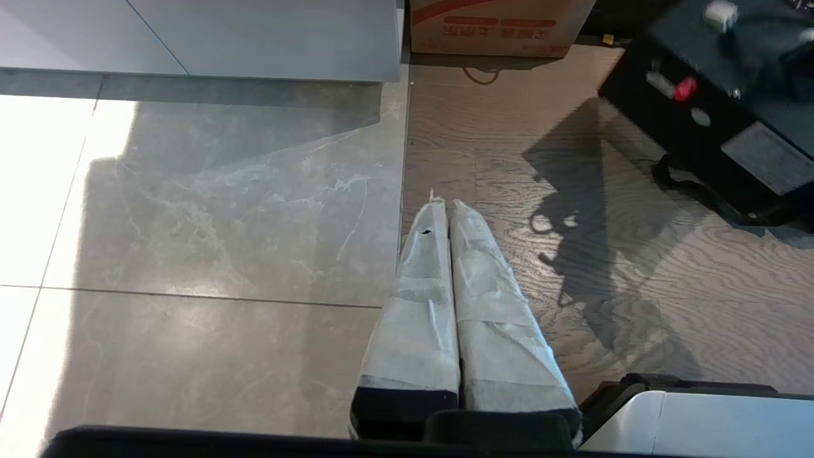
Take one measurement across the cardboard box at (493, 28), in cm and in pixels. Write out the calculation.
Physical size ~ 30.1 cm
Endpoints: (411, 28), (580, 28)
Apparent size = 580 - 411 = 169 px
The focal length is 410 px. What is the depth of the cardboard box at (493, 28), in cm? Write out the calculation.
Distance from the camera = focal length * physical size / apparent size = 410 * 30.1 / 169 = 73.0 cm
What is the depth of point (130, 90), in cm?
80.6
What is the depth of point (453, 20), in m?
0.728
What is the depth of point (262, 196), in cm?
74.0
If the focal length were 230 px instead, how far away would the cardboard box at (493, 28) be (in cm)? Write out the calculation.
Distance from the camera = focal length * physical size / apparent size = 230 * 30.1 / 169 = 41.0 cm
